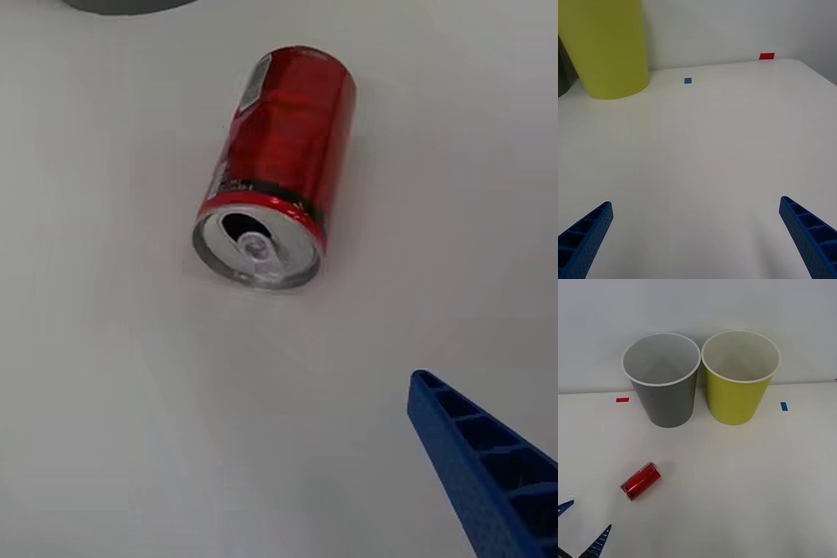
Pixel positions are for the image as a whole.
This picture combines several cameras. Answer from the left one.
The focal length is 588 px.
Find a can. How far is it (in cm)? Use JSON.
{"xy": [278, 151], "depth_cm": 22.8}
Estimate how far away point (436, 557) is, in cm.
17.7
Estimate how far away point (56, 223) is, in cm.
28.9
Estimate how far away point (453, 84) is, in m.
0.313
